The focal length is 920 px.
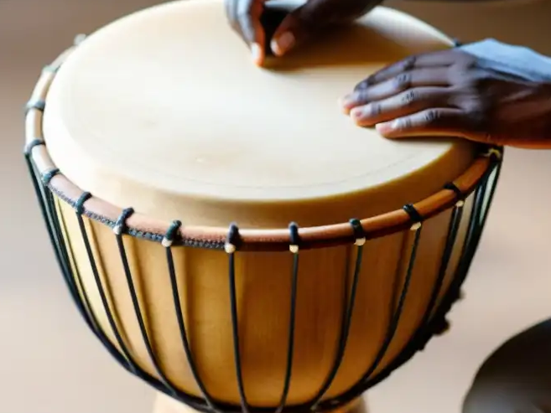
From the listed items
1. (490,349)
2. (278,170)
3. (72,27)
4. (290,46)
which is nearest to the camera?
(278,170)

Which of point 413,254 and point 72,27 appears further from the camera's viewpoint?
point 72,27

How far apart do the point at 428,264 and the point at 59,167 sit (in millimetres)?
341

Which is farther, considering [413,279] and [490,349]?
[490,349]

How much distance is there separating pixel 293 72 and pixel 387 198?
0.21m

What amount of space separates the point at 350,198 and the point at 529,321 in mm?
846

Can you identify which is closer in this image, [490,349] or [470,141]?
[470,141]

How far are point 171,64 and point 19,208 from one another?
0.92m

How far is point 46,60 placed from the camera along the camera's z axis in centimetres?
216

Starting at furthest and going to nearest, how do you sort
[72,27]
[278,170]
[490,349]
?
[72,27] → [490,349] → [278,170]

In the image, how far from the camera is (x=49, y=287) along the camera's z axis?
1559mm

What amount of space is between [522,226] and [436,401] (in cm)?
46

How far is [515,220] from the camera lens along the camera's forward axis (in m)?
1.71

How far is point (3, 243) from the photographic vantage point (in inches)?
65.0

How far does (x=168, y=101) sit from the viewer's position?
0.86 metres

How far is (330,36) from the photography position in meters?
0.97

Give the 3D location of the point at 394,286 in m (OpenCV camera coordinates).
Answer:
(0.11, 0.07, 0.82)

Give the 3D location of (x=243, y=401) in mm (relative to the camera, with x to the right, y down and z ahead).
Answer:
(-30, 183, 872)

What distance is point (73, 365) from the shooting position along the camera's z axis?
142 centimetres

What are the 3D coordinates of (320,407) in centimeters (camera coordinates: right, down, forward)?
(5, 20, 93)

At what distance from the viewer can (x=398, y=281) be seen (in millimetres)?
820

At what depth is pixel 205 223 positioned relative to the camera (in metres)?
0.74

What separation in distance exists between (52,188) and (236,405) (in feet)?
0.92
